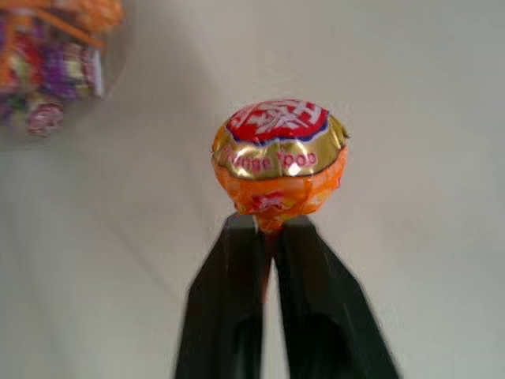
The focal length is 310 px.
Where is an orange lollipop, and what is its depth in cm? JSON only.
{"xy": [279, 151], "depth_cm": 7.3}
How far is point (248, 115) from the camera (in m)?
0.079
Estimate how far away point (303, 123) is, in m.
0.076
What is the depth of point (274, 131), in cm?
7.5
